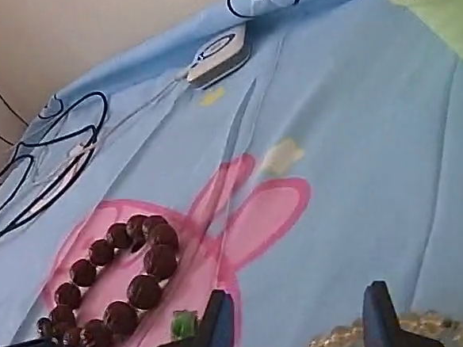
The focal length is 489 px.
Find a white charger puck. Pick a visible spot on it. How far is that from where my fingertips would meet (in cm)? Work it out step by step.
Where the fingertips would meet: at (302, 318), depth ≈ 12.9 cm
White charger puck: at (218, 58), depth ≈ 41.8 cm
Ahead = object depth − fingertip depth = 41.8 − 12.9 = 28.9 cm
Right of the fingertips ≈ -7.1 cm
Down from the fingertips ≈ -14.7 cm
Distance = √(ahead² + right² + down²) = √(28.9² + (-7.1)² + (-14.7)²) = 33.2 cm
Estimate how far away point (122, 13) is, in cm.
53.2
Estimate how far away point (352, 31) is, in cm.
33.0
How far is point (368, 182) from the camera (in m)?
0.210
